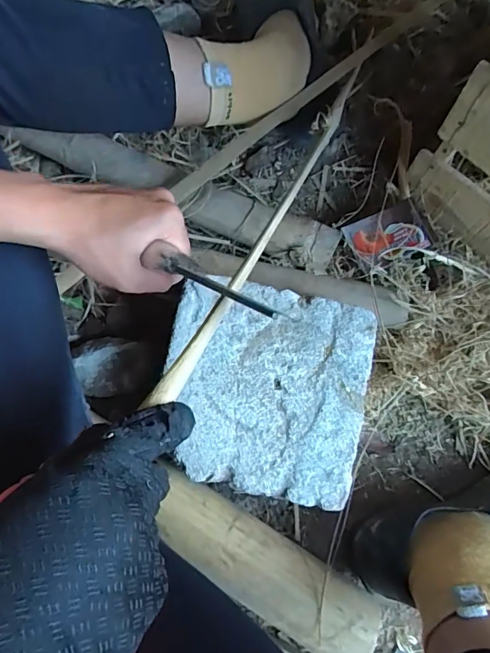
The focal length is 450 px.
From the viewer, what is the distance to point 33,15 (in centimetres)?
39.8

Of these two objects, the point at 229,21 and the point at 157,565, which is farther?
the point at 229,21

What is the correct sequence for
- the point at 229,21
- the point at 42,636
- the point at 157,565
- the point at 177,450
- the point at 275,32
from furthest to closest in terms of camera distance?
the point at 229,21 > the point at 275,32 > the point at 177,450 > the point at 157,565 > the point at 42,636

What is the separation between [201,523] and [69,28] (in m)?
0.465

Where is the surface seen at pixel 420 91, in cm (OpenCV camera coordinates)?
(22.7, -30.4, 58.5)

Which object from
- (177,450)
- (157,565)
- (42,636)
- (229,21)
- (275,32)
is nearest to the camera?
(42,636)

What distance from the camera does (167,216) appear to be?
13.43 inches

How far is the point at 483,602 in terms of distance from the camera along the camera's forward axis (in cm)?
32.8

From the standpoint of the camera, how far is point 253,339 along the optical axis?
1.409 ft

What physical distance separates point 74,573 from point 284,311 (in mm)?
296

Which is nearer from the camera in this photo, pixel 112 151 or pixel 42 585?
pixel 42 585

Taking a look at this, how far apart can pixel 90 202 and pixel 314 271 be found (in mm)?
272

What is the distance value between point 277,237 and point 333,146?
182 mm

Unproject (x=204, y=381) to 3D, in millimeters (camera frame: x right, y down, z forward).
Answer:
(-37, 51, 419)

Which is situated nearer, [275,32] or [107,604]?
[107,604]

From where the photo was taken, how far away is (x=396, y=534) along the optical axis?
426 millimetres

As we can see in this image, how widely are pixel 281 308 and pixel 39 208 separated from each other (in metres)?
0.225

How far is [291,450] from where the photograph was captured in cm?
41.6

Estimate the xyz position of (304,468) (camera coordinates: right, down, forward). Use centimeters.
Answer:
(5.5, 13.0, 41.3)

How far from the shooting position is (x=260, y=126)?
0.502 meters

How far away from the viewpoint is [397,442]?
50.6cm

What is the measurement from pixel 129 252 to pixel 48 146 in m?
0.300

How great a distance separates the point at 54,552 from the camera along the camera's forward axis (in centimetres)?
18.4
